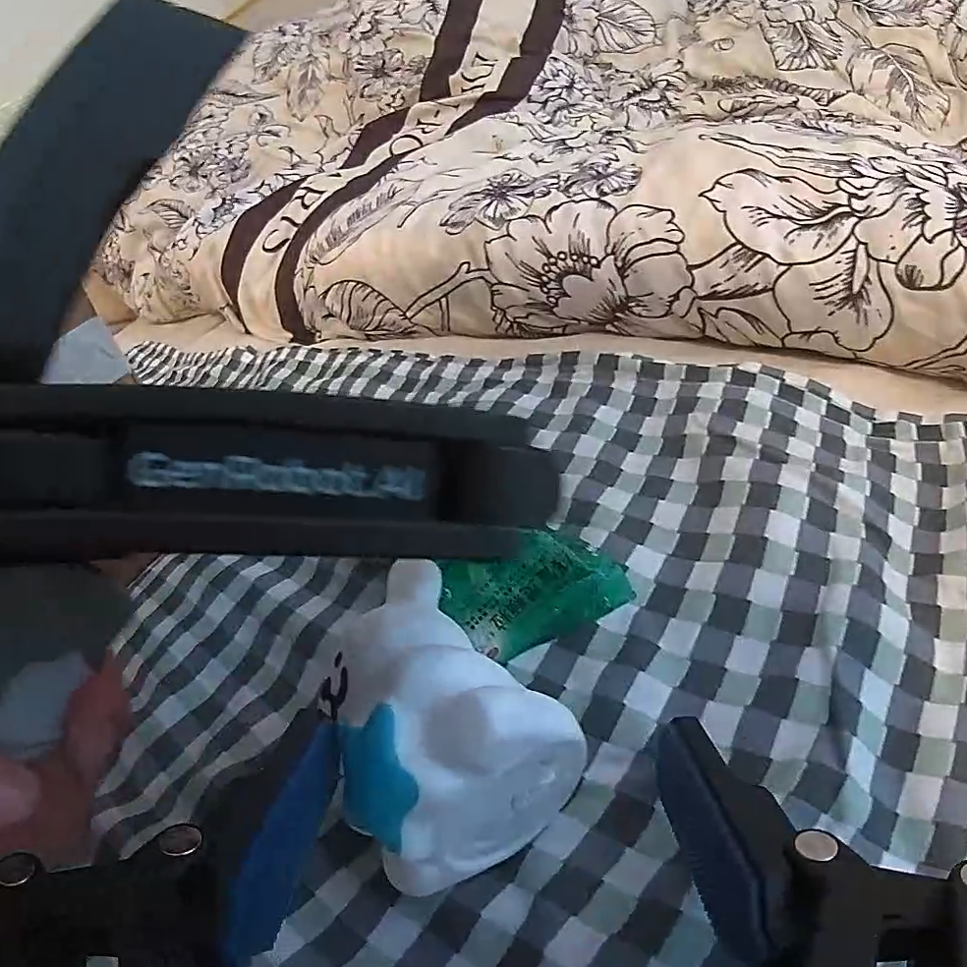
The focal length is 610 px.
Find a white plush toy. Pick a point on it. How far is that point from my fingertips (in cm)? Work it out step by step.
Where the fingertips would meet: at (503, 732), depth: about 12.9 cm
White plush toy: at (458, 763), depth: about 10.2 cm
Ahead = object depth - fingertip depth = 10.2 - 12.9 = -2.7 cm
Right of the fingertips: about -0.8 cm
Down from the fingertips: about -0.2 cm
Distance = sqrt(ahead^2 + right^2 + down^2) = sqrt((-2.7)^2 + (-0.8)^2 + (-0.2)^2) = 2.8 cm
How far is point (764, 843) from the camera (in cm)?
7.6
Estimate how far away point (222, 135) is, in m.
0.565
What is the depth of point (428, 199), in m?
0.326
